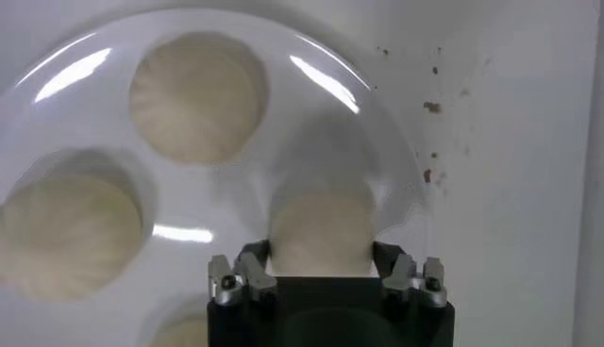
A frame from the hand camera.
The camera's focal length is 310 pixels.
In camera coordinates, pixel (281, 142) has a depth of 231 mm.
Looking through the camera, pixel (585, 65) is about 264 mm away.
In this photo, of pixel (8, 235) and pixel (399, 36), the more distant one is pixel (399, 36).
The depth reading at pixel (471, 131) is 255 mm.
